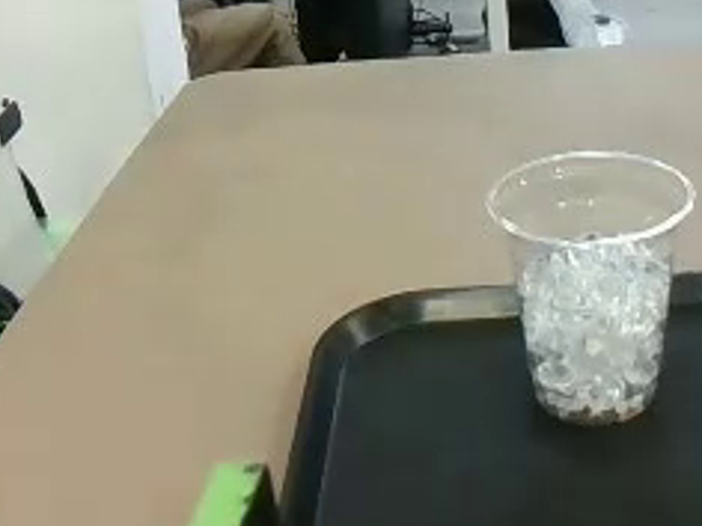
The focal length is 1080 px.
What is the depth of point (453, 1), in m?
4.137
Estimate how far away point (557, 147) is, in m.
0.777
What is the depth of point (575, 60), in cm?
95.8
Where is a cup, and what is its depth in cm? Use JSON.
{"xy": [587, 215], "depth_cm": 48.9}
